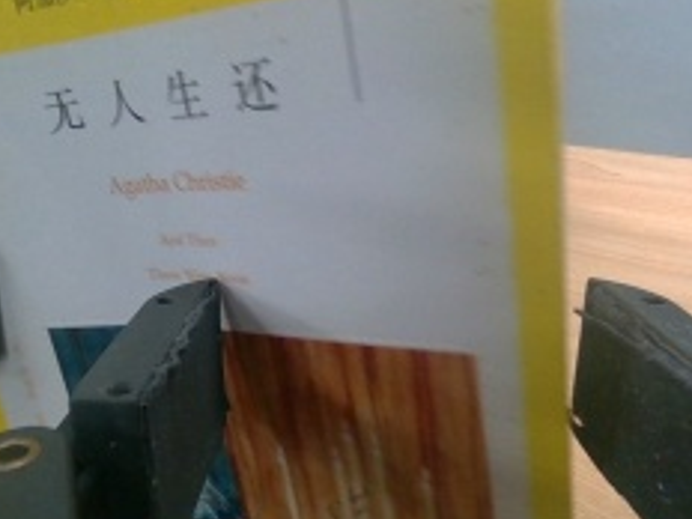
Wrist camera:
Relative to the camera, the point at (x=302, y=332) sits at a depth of 3.7in.
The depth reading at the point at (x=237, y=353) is 3.9in.
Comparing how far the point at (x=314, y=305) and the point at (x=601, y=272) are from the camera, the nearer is the point at (x=314, y=305).
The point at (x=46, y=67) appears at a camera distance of 4.4in.
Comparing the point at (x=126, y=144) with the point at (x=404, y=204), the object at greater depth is the point at (x=126, y=144).
